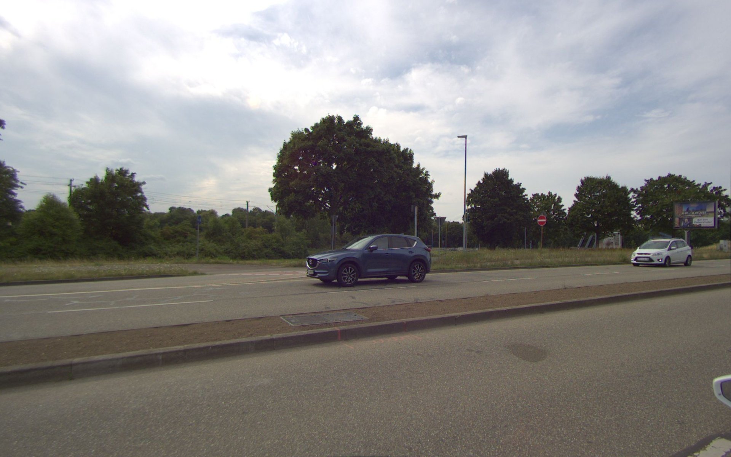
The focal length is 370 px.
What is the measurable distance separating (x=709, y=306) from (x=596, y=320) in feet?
11.4

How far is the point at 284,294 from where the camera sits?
32.2 feet

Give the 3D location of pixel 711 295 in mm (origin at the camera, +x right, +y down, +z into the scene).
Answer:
(8616, 1554, 9407)

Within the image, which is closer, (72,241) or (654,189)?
(72,241)

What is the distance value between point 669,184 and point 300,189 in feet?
227

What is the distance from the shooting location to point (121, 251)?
4612 cm

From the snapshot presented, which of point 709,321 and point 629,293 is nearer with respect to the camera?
point 709,321

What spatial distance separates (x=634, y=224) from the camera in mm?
69885

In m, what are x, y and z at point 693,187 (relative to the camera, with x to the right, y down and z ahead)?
(53.11, -6.83, 61.27)

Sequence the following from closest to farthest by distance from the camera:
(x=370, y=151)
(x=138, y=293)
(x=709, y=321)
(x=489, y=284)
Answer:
(x=709, y=321) < (x=138, y=293) < (x=489, y=284) < (x=370, y=151)

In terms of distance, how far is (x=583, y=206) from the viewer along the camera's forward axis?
68.6 m

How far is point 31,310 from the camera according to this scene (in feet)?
25.1

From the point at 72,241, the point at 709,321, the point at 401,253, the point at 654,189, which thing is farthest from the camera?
the point at 654,189

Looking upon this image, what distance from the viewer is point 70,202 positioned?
1825 inches

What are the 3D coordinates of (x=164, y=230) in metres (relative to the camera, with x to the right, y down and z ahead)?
(-31.68, -0.14, 58.25)

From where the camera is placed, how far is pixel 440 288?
433 inches

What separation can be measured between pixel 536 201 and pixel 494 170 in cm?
1674

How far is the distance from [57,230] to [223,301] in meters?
43.5

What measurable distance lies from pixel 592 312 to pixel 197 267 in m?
19.4

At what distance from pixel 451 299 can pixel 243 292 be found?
565cm

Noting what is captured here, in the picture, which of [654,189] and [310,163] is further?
[654,189]

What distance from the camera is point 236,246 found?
63.9m

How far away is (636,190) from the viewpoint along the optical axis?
65487mm
